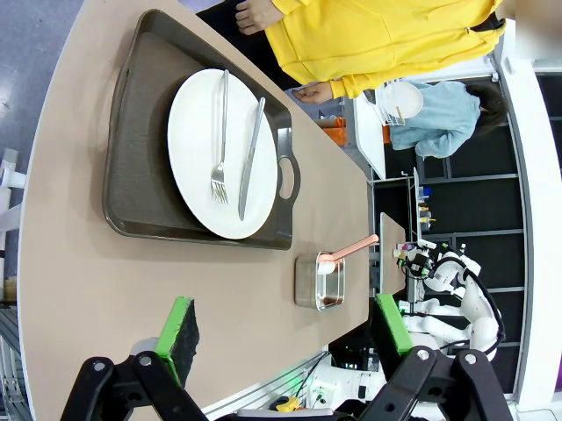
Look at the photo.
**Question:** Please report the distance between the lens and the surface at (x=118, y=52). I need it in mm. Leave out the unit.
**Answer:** 309

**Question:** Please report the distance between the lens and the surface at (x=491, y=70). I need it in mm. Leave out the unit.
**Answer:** 3494

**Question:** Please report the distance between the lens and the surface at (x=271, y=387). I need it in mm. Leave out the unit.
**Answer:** 821

